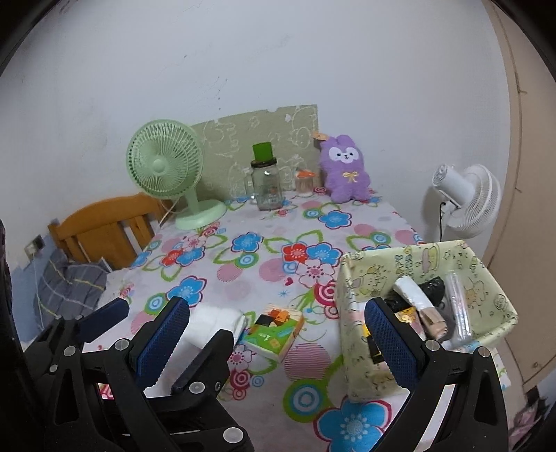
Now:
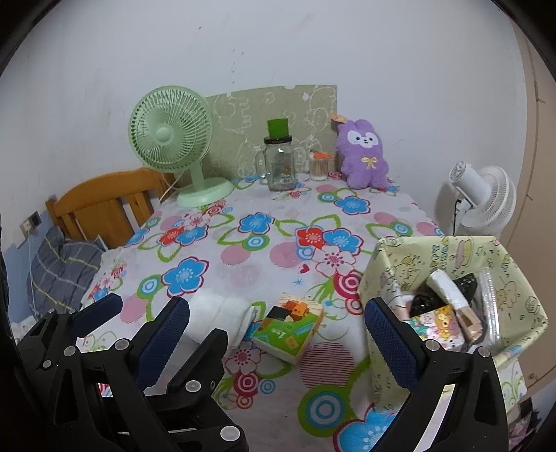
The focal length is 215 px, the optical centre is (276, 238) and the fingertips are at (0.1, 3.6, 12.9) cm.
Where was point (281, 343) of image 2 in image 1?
[266, 344]
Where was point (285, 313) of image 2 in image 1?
[270, 320]
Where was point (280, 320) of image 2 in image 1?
[265, 325]
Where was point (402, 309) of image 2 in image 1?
[356, 313]
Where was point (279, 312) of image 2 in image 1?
[265, 319]
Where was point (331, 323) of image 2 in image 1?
[311, 327]
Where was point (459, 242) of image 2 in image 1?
[424, 249]
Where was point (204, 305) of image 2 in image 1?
[203, 317]
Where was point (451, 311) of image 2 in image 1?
[415, 312]
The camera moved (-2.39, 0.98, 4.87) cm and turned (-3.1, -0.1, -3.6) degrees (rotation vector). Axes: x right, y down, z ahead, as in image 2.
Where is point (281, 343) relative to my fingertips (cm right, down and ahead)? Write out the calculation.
In image 1: (266, 344)
Lens distortion: too large to triangulate
Depth: about 19.7 cm
Right of the camera: about 0.5 cm
Down from the camera: about 10.5 cm
From the fingertips = (right, down, depth) - fingertips = (0.5, 10.5, 19.7) - (0.1, 3.6, 12.9) = (0.4, 6.9, 6.8) cm
Is that point where the fingertips would close? no
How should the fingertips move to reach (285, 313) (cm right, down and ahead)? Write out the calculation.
In image 1: (270, 320)
Lens distortion: too large to triangulate
Depth: about 22.6 cm
Right of the camera: about 1.0 cm
Down from the camera: about 8.3 cm
From the fingertips = (right, down, depth) - fingertips = (1.0, 8.3, 22.6) - (0.1, 3.6, 12.9) = (0.9, 4.7, 9.7) cm
Is that point where the fingertips would close? no
